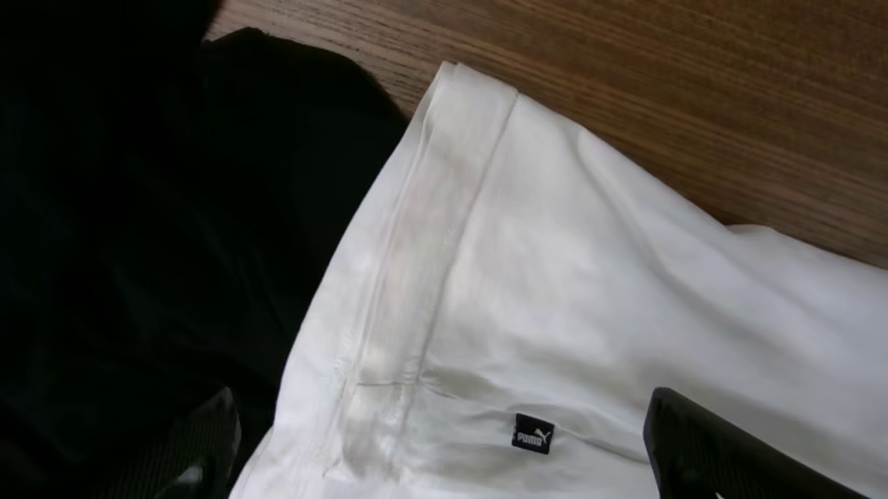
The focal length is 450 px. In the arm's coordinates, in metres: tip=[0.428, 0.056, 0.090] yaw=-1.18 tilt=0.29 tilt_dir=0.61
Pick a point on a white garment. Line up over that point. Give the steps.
White garment: at (537, 291)
Going straight down, the gripper lands at: (456, 296)
Error right in the picture ≈ 0.034 m
Error up in the picture ≈ 0.000 m
Picture right, in the arm's axes = (cos(yaw), sin(yaw)) = (cos(-1.18), sin(-1.18)) = (0.381, -0.925)
Picture up, in the arm's axes = (-sin(yaw), cos(yaw)) = (0.925, 0.381)
Move = error right * picture right + error up * picture up = 0.034 * (0.381, -0.925) + 0.000 * (0.925, 0.381) = (0.013, -0.031) m
New position = tip + move = (0.428, 0.056) + (0.013, -0.031) = (0.441, 0.025) m
Length of the move = sqrt(0.013^2 + (-0.031)^2) = 0.034 m
Lined up before the move (within 0.02 m)? 0.034 >= 0.02, so no
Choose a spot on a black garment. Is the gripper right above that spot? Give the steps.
Black garment: at (196, 154)
Going straight down, the gripper lands at: (456, 296)
Error right in the picture ≈ -0.096 m
Error up in the picture ≈ 0.055 m
Picture right, in the arm's axes = (cos(yaw), sin(yaw)) = (cos(-1.18), sin(-1.18)) = (0.381, -0.925)
Picture up, in the arm's axes = (-sin(yaw), cos(yaw)) = (0.925, 0.381)
Move = error right * picture right + error up * picture up = -0.096 * (0.381, -0.925) + 0.055 * (0.925, 0.381) = (0.014, 0.110) m
New position = tip + move = (0.428, 0.056) + (0.014, 0.110) = (0.442, 0.166) m
Length of the move = sqrt(0.014^2 + 0.110^2) = 0.111 m
Lined up (within 0.02 m)? 0.111 >= 0.02, so no
